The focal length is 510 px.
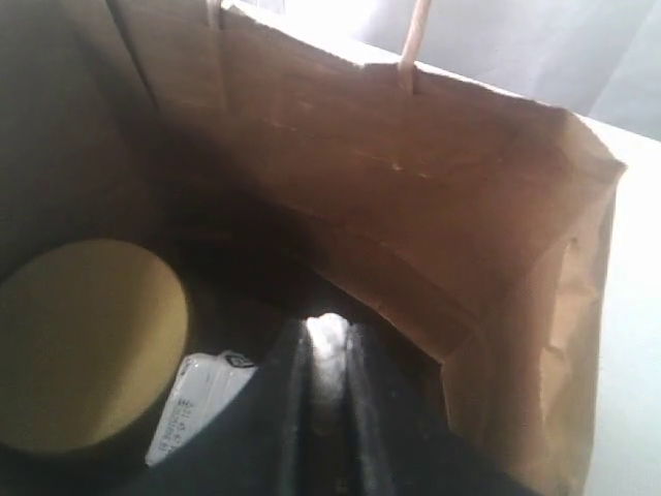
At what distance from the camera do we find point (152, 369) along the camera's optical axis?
0.197 meters

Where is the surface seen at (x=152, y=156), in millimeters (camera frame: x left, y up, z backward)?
(91, 36, -263)

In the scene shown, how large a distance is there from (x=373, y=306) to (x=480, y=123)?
169mm

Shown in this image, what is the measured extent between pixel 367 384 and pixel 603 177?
9.3cm

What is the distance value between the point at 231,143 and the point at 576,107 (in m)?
0.494

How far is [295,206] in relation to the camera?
0.846 ft

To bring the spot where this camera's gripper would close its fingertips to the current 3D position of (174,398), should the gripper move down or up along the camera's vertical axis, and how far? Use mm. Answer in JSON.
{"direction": "down", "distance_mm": 33}

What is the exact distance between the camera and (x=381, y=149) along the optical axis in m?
0.193

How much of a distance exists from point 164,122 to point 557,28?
44.8 centimetres

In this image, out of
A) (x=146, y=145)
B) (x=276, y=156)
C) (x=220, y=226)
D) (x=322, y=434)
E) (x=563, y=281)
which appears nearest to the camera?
(x=322, y=434)

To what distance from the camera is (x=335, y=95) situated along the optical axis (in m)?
0.178

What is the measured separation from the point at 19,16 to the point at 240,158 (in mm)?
100

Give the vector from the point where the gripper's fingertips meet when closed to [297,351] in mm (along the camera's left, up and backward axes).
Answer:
(6, 7, 21)

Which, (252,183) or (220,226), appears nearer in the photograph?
(252,183)

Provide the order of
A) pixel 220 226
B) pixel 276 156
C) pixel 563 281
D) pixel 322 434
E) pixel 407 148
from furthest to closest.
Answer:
pixel 220 226 → pixel 276 156 → pixel 407 148 → pixel 563 281 → pixel 322 434

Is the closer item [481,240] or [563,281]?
[563,281]

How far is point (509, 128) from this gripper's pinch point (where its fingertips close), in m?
0.092

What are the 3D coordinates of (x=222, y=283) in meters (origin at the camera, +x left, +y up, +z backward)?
(0.071, -0.038, -0.338)

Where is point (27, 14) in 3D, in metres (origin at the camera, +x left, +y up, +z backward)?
(0.105, 0.074, -0.179)

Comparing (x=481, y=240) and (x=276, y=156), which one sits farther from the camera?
(x=276, y=156)

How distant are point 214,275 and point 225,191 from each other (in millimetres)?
83

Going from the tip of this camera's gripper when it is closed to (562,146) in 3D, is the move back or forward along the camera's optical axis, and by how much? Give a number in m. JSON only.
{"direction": "forward", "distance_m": 0.028}

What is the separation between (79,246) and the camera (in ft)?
0.731

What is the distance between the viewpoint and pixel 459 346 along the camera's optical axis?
263 millimetres

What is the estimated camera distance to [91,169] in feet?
0.786

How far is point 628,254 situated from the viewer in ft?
1.389

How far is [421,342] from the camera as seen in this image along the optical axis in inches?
11.67
